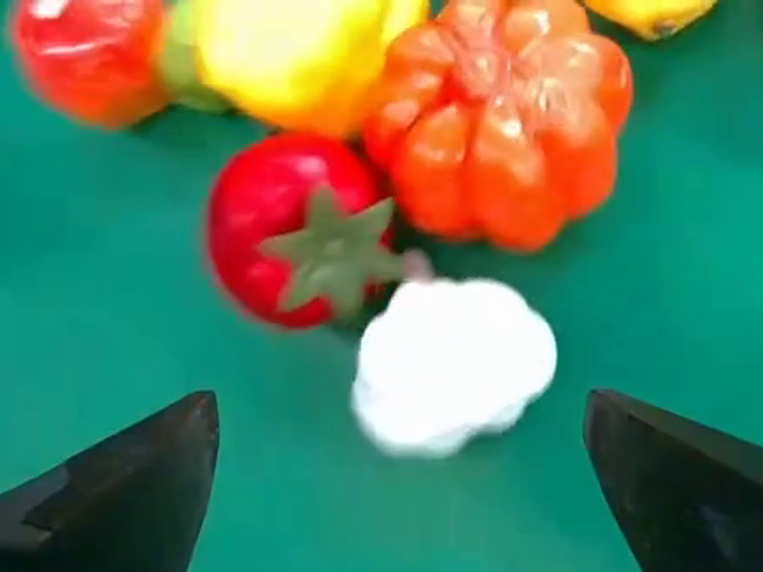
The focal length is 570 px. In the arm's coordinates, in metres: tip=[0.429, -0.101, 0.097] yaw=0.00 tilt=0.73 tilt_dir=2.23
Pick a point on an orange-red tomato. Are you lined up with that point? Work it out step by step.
Orange-red tomato: at (499, 120)
Where the gripper would land, going straight down: (509, 420)
Offset right in the picture ≈ 0.008 m
Offset up in the picture ≈ 0.084 m
Picture right, in the arm's axes = (cos(yaw), sin(yaw)) = (cos(0.00), sin(0.00)) = (1.000, 0.000)
Picture up, in the arm's axes = (-sin(yaw), cos(yaw)) = (0.000, 1.000)
Move = offset right × picture right + offset up × picture up = 0.008 × (1.000, 0.000) + 0.084 × (0.000, 1.000) = (0.008, 0.084) m
New position = tip + move = (0.429, -0.101) + (0.008, 0.084) = (0.437, -0.017) m
Length of the move = √(0.008² + 0.084²) = 0.084 m
Lined up (within 0.02 m)? 0.084 ≥ 0.02, so no
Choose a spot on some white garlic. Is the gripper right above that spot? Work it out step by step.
White garlic: at (453, 365)
Where the gripper would land, going straight down: (509, 420)
Offset right in the picture ≈ -0.011 m
Offset up in the picture ≈ 0.016 m
Picture right, in the arm's axes = (cos(yaw), sin(yaw)) = (cos(0.00), sin(0.00)) = (1.000, 0.000)
Picture up, in the arm's axes = (-sin(yaw), cos(yaw)) = (0.000, 1.000)
Move = offset right × picture right + offset up × picture up = -0.011 × (1.000, 0.000) + 0.016 × (0.000, 1.000) = (-0.011, 0.016) m
New position = tip + move = (0.429, -0.101) + (-0.011, 0.016) = (0.418, -0.085) m
Length of the move = √((-0.011)² + 0.016²) = 0.019 m
Lined up (within 0.02 m)? 0.019 < 0.02, so yes
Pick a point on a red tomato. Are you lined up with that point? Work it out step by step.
Red tomato: at (304, 228)
Where the gripper would land, going straight down: (509, 420)
Offset right in the picture ≈ -0.054 m
Offset up in the picture ≈ 0.060 m
Picture right, in the arm's axes = (cos(yaw), sin(yaw)) = (cos(0.00), sin(0.00)) = (1.000, 0.000)
Picture up, in the arm's axes = (-sin(yaw), cos(yaw)) = (0.000, 1.000)
Move = offset right × picture right + offset up × picture up = -0.054 × (1.000, 0.000) + 0.060 × (0.000, 1.000) = (-0.054, 0.060) m
New position = tip + move = (0.429, -0.101) + (-0.054, 0.060) = (0.375, -0.041) m
Length of the move = √((-0.054)² + 0.060²) = 0.081 m
Lined up (within 0.02 m)? 0.081 ≥ 0.02, so no
